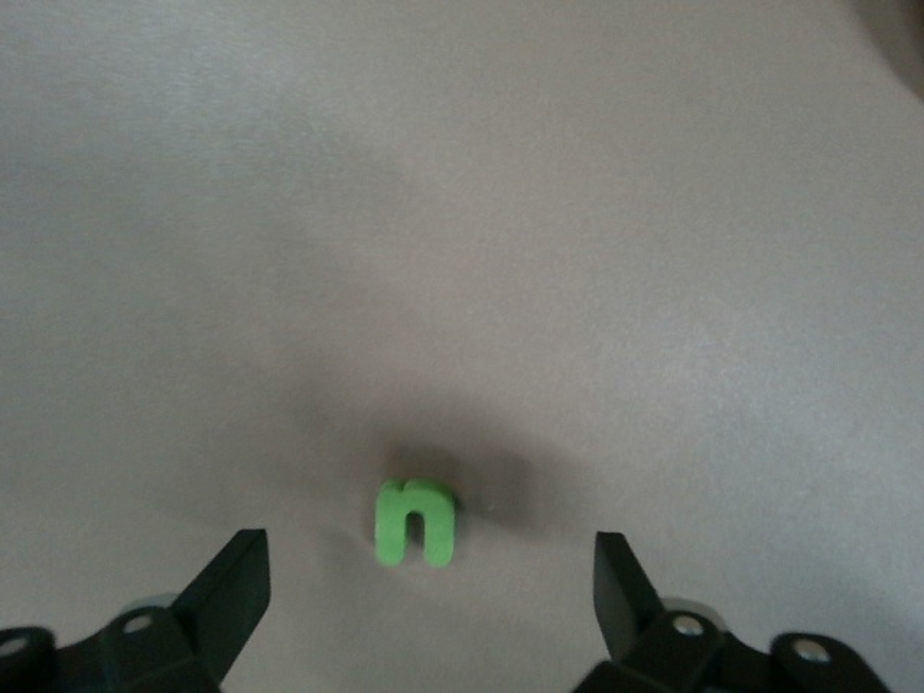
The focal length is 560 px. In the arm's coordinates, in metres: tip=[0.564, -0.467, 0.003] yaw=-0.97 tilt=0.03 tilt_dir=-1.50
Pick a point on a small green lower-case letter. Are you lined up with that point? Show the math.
Small green lower-case letter: at (422, 497)
Where the gripper would land: (431, 564)
Gap right in the image ≈ -0.002 m
Gap up in the image ≈ 0.020 m
Image right, in the arm's axes = (cos(yaw), sin(yaw)) = (cos(-0.97), sin(-0.97)) = (0.565, -0.825)
Image up, in the arm's axes = (-sin(yaw), cos(yaw)) = (0.825, 0.565)
Move = gap right × image right + gap up × image up = -0.002 × (0.565, -0.825) + 0.020 × (0.825, 0.565) = (0.015, 0.013) m
Goal = tip + move = (0.564, -0.467) + (0.015, 0.013) = (0.579, -0.454) m
Length of the move = √(0.015² + 0.013²) = 0.01985 m
Lined up (within 0.02 m)? 0.01985 < 0.02, so yes
